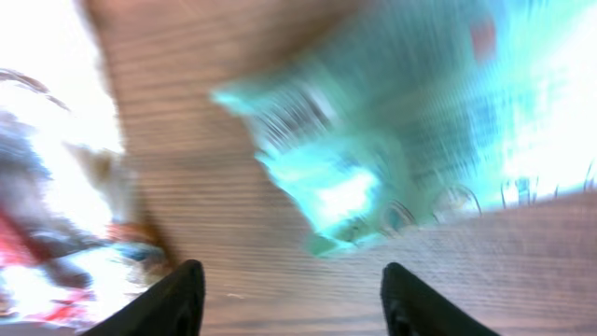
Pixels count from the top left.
For alignment with the teal packet at (407,125), the direction of travel is right.
The teal packet at (407,125) is at a depth of 10.9 cm.
